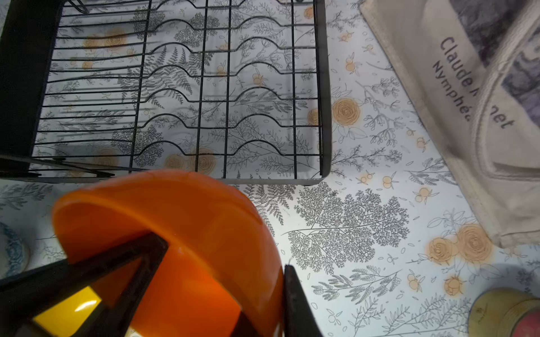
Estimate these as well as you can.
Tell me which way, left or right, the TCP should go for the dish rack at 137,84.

left

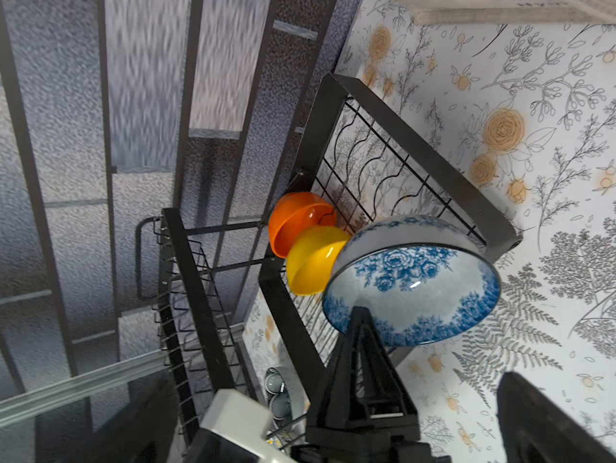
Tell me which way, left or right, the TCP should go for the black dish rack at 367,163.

right

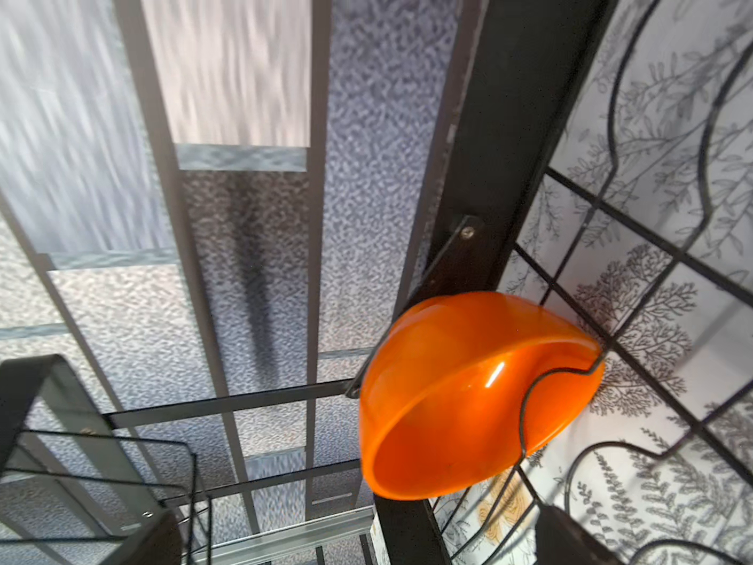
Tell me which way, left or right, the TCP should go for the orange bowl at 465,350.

right

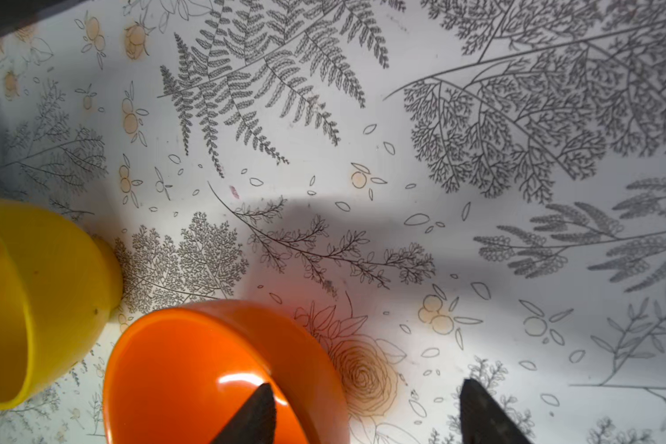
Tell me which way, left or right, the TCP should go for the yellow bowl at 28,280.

left

